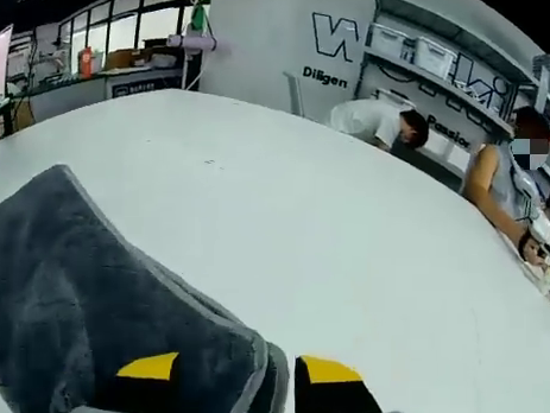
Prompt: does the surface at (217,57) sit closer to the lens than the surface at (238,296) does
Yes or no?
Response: no

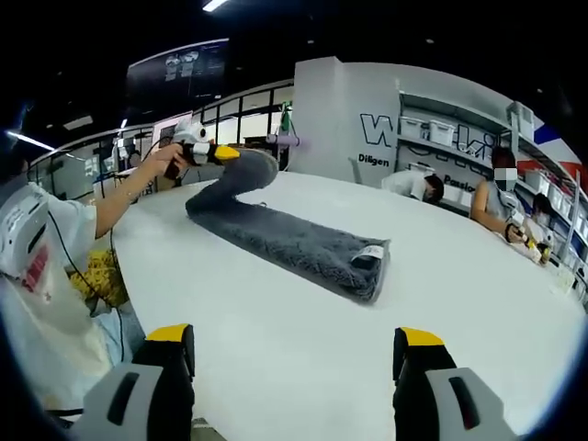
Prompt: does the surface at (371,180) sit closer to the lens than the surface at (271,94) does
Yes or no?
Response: yes

